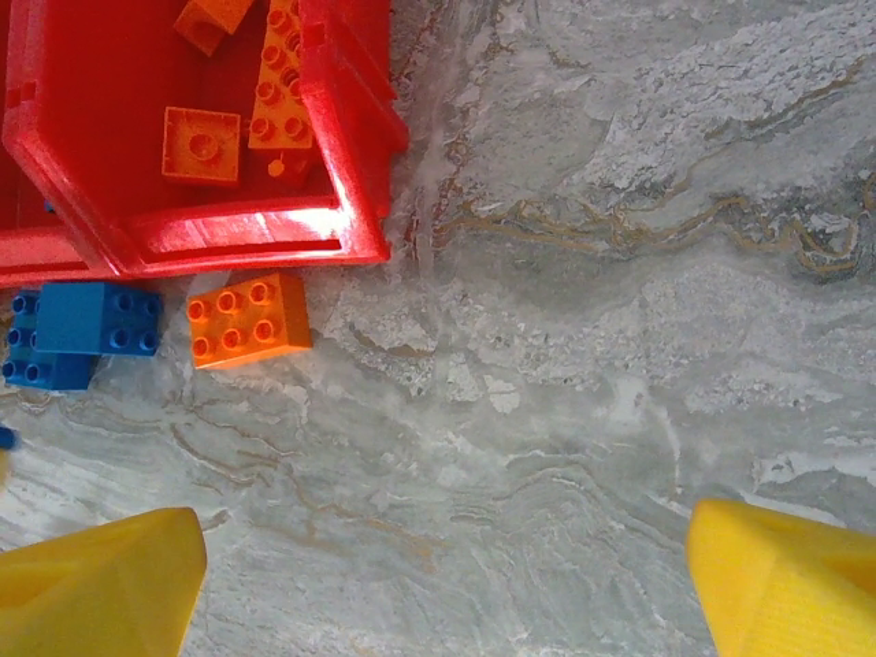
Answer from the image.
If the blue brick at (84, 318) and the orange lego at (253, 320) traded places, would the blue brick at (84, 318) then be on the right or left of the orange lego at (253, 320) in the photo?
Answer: right
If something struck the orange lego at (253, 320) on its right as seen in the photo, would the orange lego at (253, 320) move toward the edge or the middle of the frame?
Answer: the edge
